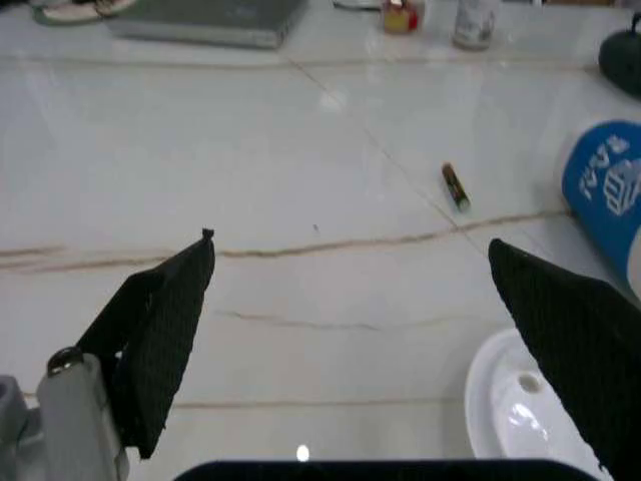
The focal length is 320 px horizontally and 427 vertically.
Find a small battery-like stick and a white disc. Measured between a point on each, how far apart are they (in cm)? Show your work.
Small battery-like stick: at (455, 187), depth ≈ 30.0 cm
White disc: at (511, 405), depth ≈ 19.5 cm
Gap in the image plane ≈ 11.3 cm
Depth gap = 30.0 - 19.5 = 10.5 cm
Total distance = √(gap in the image plane² + depth gap²) = √(11.3² + 10.5²) = 15.4 cm
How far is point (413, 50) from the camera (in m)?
0.519
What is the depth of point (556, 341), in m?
0.088
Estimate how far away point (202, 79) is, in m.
0.479
